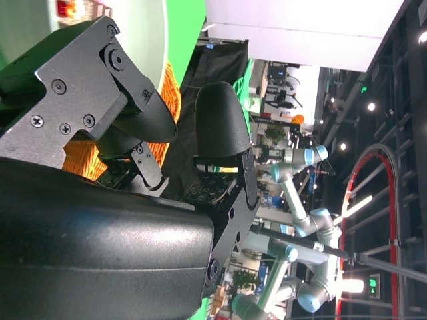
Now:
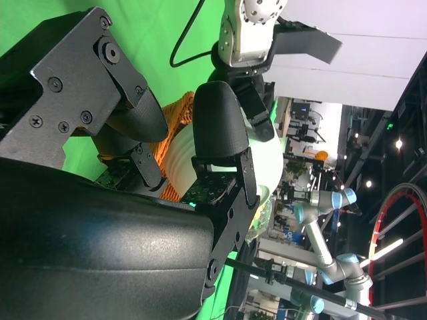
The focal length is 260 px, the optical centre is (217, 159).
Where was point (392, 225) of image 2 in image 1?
[363, 183]
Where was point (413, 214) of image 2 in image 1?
[381, 172]
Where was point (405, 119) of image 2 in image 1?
[379, 82]
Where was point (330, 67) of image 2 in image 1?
[306, 26]
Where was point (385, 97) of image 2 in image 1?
[360, 58]
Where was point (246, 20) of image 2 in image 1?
out of view
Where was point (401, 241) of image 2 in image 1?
[370, 197]
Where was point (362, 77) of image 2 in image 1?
[337, 37]
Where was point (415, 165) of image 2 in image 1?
[385, 126]
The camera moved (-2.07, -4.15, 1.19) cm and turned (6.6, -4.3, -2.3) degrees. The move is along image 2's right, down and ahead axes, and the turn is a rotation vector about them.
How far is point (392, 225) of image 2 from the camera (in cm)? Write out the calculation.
Same point in image 1: (363, 183)
Lens distortion: small
Corrected for the turn = (363, 183) rotated by (-6.6, 4.3, 2.3) degrees = (391, 222)
Disparity in y = 222 - 225 = -3 px, too small to triangulate
Depth ≈ 480.1 cm
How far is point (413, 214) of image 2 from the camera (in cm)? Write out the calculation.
Same point in image 1: (381, 172)
Lens distortion: small
Corrected for the turn = (381, 172) rotated by (-6.6, 4.3, 2.3) degrees = (411, 211)
Disparity in y = 211 - 214 = -3 px, too small to triangulate
Depth ≈ 444.4 cm
